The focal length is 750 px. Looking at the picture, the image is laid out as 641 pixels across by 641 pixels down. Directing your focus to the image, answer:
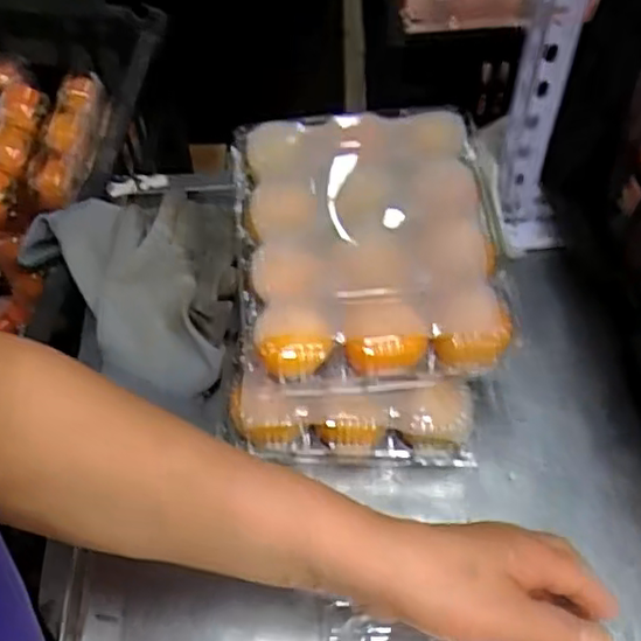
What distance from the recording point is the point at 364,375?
44.9 cm

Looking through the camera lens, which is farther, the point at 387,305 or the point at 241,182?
the point at 241,182

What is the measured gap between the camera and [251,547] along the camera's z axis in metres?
0.34

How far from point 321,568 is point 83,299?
298 millimetres

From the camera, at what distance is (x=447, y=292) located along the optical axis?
1.527 ft

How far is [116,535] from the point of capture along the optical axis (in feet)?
1.15

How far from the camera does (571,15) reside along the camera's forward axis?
0.48 m

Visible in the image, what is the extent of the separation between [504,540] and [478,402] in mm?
154

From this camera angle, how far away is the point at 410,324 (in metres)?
0.45

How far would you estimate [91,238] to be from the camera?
55.9 cm

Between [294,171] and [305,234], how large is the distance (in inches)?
2.20

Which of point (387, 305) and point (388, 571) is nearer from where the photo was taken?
point (388, 571)

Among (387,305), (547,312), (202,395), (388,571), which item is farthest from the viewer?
(547,312)

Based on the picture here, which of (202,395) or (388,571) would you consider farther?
(202,395)

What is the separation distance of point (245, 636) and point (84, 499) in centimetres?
15.5

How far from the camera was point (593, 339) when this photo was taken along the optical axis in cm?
55.5

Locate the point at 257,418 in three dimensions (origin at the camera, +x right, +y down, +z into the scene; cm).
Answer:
(-3.9, 6.3, 46.9)

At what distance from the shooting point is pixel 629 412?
514 millimetres

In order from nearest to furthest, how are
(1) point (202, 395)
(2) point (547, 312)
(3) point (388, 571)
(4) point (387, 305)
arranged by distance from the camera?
(3) point (388, 571) < (4) point (387, 305) < (1) point (202, 395) < (2) point (547, 312)

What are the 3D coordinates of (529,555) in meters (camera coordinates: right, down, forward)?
(0.103, 0.115, 0.354)

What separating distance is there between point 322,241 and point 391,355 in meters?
0.09

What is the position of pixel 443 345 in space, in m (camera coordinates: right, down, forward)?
(0.073, 0.016, 0.448)

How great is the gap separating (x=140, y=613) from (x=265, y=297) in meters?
0.21
